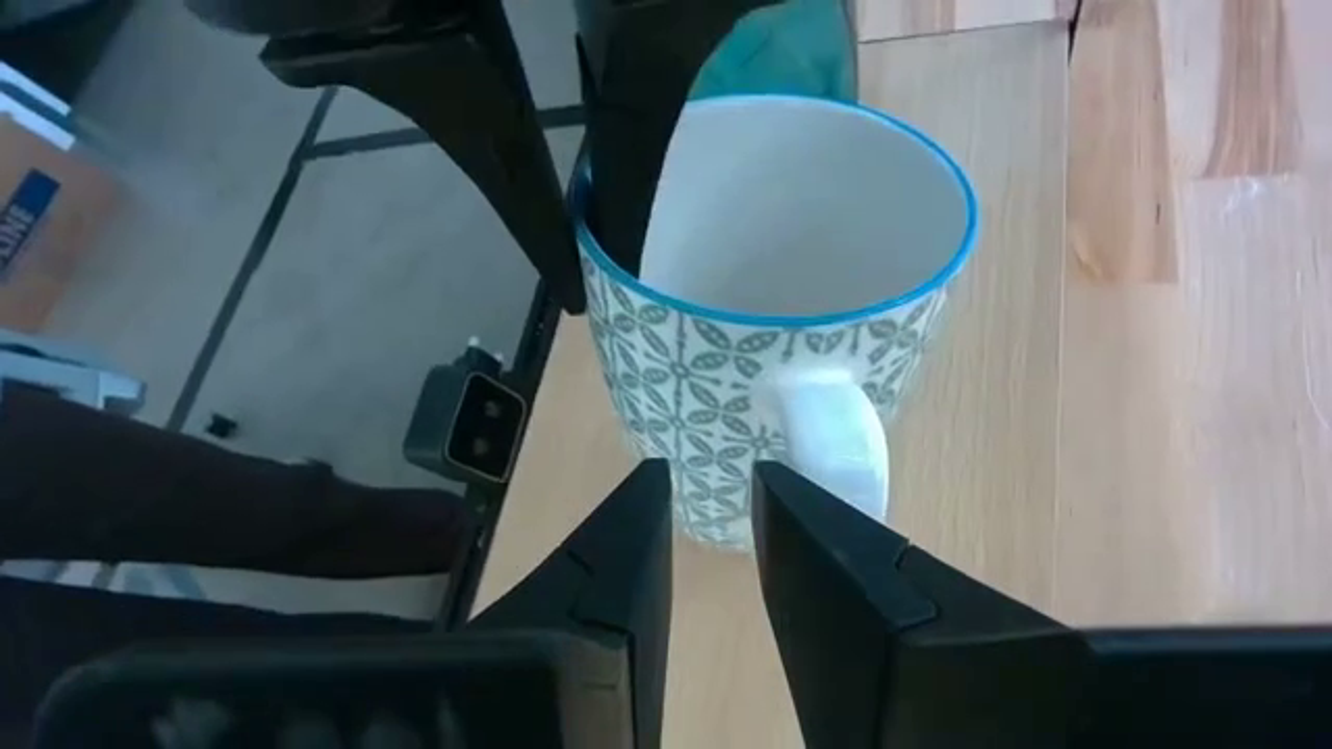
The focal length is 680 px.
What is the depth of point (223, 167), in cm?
221.6
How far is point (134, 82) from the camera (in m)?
2.755
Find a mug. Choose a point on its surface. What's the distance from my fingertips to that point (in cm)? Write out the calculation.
Where the fingertips would meet: at (729, 488), depth ~ 10.9 cm
Mug: at (760, 336), depth ~ 11.6 cm
Ahead = object depth - fingertip depth = 11.6 - 10.9 = 0.7 cm
Right of the fingertips ~ 0.6 cm
Down from the fingertips ~ -2.5 cm
Distance = sqrt(ahead**2 + right**2 + down**2) = sqrt(0.7**2 + 0.6**2 + (-2.5)**2) = 2.7 cm
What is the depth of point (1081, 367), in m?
0.260
